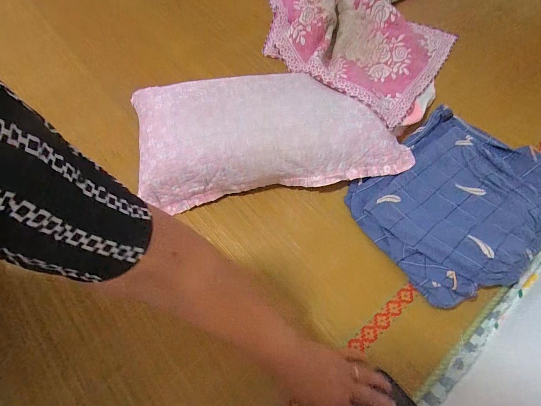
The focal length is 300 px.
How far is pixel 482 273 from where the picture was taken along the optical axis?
45.9cm

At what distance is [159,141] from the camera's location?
55.3 centimetres

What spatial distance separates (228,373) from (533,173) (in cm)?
65.4

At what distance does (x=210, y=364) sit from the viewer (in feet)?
1.465

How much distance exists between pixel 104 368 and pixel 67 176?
372 mm

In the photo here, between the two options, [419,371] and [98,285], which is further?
[98,285]

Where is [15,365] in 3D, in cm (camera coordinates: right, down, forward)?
(-37.1, 23.5, 45.0)

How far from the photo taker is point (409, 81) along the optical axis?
67.8cm

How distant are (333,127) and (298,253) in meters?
0.242

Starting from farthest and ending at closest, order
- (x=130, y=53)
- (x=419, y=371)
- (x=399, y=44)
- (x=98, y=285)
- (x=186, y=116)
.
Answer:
(x=130, y=53), (x=399, y=44), (x=186, y=116), (x=98, y=285), (x=419, y=371)

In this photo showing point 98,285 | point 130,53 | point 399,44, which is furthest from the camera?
point 130,53

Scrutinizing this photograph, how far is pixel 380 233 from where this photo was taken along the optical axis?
515mm

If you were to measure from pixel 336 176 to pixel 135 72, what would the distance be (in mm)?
882

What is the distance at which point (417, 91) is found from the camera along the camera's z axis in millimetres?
672

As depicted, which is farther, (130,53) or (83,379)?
(130,53)

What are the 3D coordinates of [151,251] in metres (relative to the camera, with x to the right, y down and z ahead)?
(-0.105, 0.042, 0.265)

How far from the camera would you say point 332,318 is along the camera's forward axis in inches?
18.64

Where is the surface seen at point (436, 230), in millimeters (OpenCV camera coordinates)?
(282, 46, 498)

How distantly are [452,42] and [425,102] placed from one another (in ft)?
0.817

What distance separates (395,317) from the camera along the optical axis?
46.9 cm

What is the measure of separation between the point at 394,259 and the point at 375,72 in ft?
1.518

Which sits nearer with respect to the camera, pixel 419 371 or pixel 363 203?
pixel 419 371

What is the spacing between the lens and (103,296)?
1.623 ft
